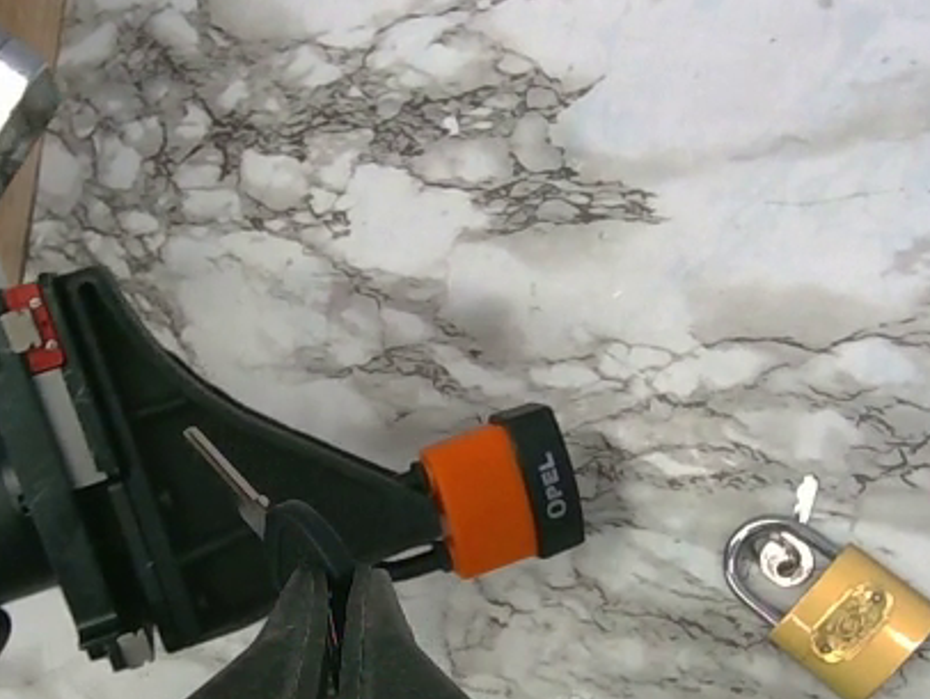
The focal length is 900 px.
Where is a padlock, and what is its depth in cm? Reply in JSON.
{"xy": [860, 617], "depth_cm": 25.3}
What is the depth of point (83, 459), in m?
0.213
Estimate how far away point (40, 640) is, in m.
0.427
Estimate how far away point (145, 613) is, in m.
0.226
